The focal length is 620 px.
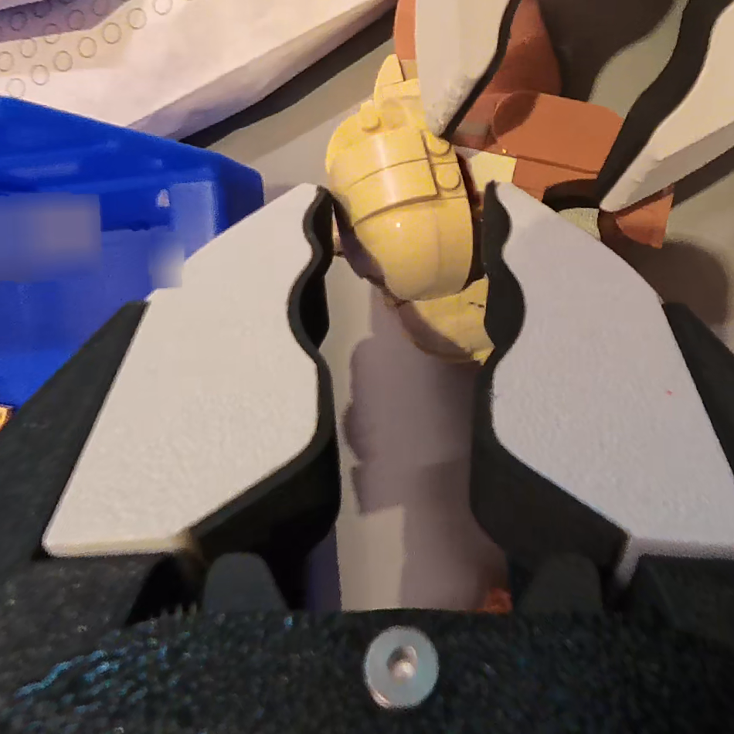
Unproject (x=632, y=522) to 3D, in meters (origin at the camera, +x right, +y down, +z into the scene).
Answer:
(0.027, 0.015, 0.066)

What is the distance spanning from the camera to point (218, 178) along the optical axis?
0.502 feet

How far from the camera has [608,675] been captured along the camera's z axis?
5.3cm

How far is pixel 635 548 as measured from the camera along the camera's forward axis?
0.212 feet

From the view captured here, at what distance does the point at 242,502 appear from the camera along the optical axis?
71mm

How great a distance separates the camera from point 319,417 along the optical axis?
0.256 feet

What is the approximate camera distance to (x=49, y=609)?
64 mm

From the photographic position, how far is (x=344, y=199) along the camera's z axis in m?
0.13

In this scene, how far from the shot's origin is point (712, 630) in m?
0.06

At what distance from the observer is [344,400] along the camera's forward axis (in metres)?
0.21
